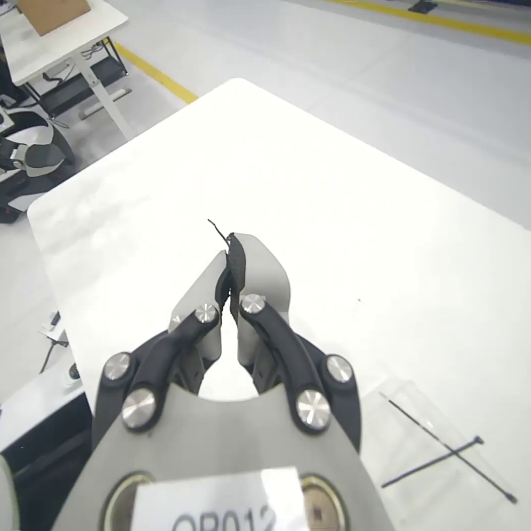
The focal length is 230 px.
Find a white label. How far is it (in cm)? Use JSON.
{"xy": [220, 498], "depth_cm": 4.4}
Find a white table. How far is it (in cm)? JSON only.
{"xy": [361, 227], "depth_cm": 32.8}
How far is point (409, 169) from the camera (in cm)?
35.0
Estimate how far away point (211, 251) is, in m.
0.360
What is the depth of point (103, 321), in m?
0.344
